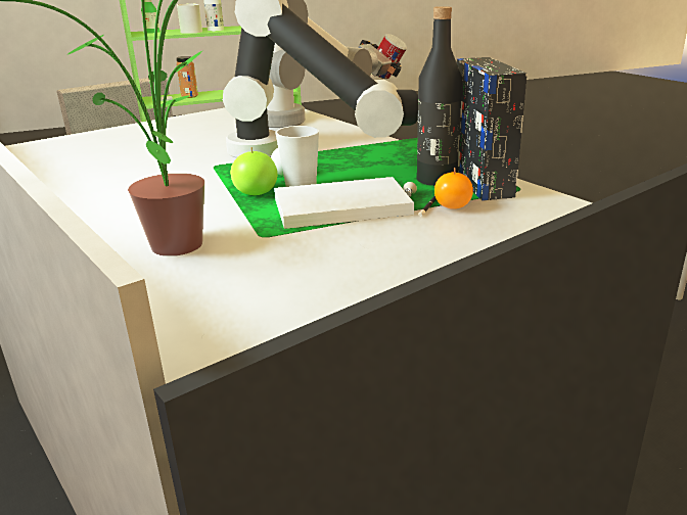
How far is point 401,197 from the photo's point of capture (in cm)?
104.4

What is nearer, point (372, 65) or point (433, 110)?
point (433, 110)

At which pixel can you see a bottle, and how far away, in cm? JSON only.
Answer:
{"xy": [439, 105], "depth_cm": 108.6}

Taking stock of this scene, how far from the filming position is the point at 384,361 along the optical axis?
1.976 ft

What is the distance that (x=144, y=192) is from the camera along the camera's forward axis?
897 millimetres

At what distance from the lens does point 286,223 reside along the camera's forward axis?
3.269ft

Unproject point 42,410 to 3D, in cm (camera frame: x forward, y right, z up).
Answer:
(124.9, -57.0, -29.0)

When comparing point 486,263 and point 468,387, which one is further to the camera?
point 468,387

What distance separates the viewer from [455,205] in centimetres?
103.0

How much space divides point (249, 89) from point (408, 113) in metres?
0.322

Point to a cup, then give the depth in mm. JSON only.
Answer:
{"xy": [299, 154], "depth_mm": 1088}

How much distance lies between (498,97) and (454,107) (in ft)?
0.349

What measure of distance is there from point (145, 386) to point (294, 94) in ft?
7.297

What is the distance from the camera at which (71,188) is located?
3.926 ft

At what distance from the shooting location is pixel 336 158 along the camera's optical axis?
1308mm

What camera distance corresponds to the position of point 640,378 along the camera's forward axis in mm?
1023

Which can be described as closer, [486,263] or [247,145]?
[486,263]

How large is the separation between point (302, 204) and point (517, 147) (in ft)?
1.218

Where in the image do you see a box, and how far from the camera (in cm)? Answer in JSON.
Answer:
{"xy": [341, 202], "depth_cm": 103.1}

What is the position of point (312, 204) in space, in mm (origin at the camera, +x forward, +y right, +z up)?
(1027, -50, 85)
